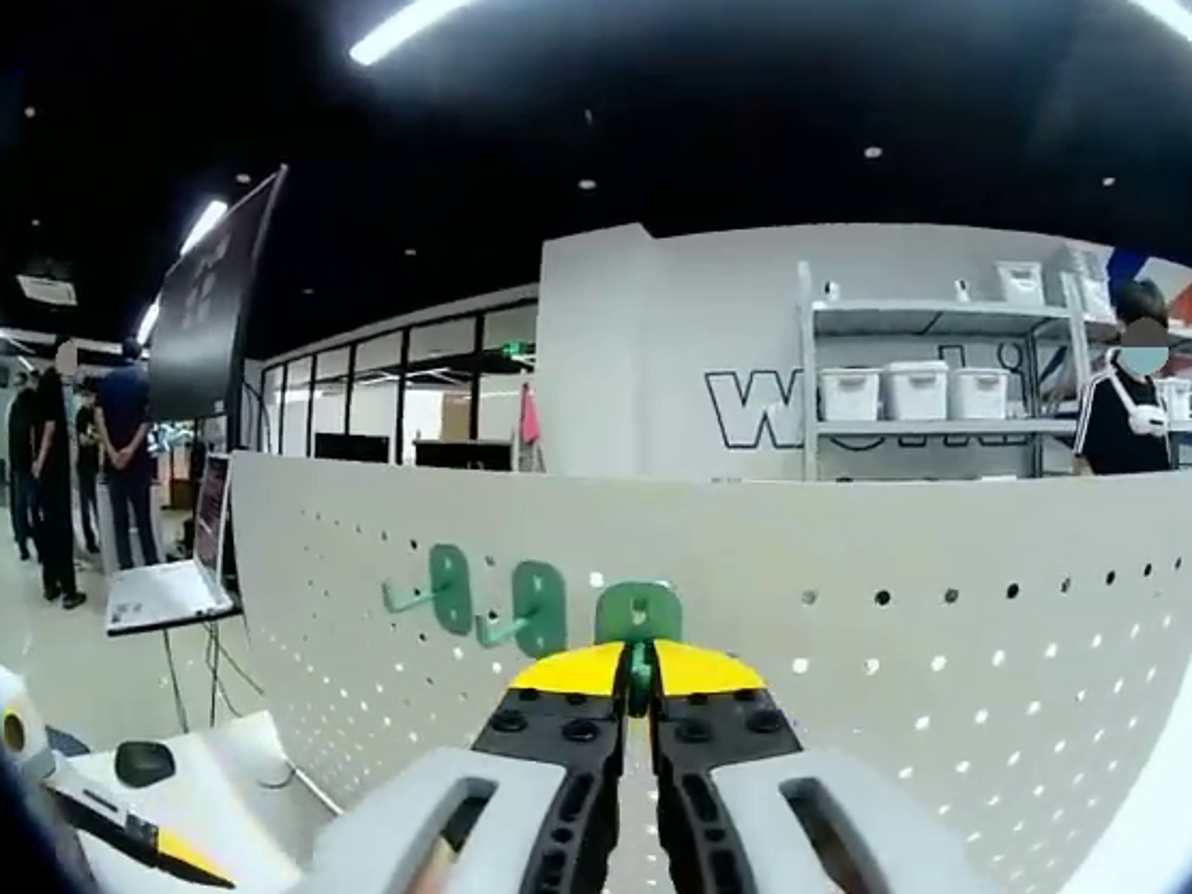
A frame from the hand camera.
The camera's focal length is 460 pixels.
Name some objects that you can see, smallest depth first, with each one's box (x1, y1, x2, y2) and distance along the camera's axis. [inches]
1. white storage bin: [948, 367, 1008, 420]; 63.7 in
2. white storage bin: [883, 360, 948, 420]; 67.9 in
3. white storage bin: [819, 367, 881, 422]; 72.8 in
4. metal shelf: [813, 300, 1068, 337]; 78.8 in

